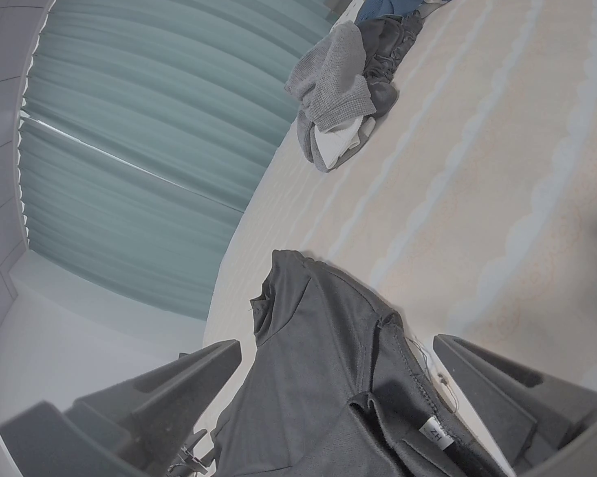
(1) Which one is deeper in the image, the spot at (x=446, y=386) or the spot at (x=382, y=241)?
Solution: spot at (x=382, y=241)
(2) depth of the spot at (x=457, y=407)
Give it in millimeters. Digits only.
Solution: 75
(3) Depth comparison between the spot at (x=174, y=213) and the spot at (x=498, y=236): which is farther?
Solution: spot at (x=174, y=213)
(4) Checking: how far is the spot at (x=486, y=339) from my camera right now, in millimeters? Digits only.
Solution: 77
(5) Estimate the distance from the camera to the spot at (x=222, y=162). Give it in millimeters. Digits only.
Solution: 1436
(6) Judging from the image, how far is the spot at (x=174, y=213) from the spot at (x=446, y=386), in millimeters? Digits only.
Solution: 1878
